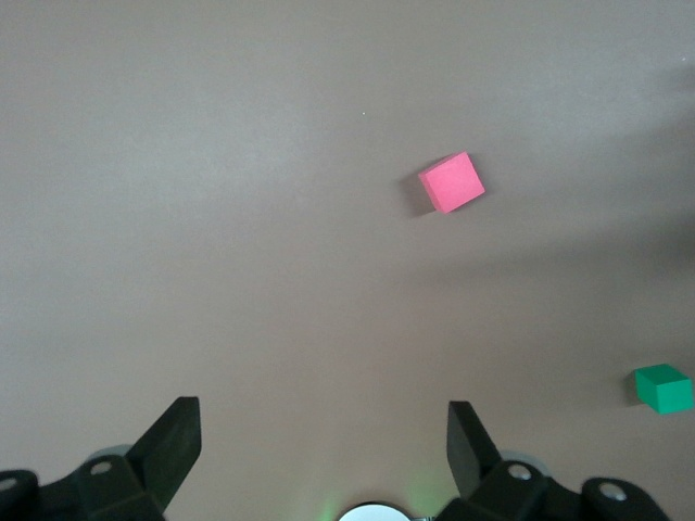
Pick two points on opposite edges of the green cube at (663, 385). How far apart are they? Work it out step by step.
Real size: about 7.1 cm
Edges: (660, 364), (668, 412)
Size in the image = sqrt((668 - 660)^2 + (412 - 364)^2) = 49 px
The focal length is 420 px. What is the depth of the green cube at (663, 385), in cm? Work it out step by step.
Distance from the camera = focal length * real size / size in the image = 420 * 7.1 / 49 = 60.9 cm
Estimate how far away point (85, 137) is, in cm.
60.0
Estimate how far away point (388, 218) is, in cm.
61.6
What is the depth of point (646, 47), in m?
0.56
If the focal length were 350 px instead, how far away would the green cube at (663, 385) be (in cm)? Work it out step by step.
Distance from the camera = focal length * real size / size in the image = 350 * 7.1 / 49 = 50.7 cm
